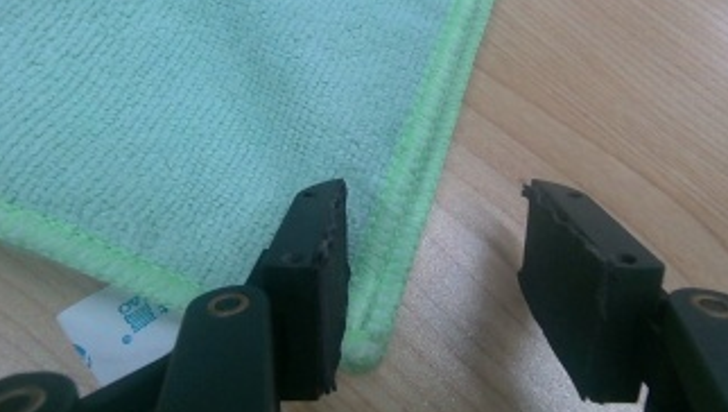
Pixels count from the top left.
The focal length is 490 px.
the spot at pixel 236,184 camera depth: 104 mm.
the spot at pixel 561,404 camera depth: 103 mm.
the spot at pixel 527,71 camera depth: 132 mm.
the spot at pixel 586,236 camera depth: 73 mm.
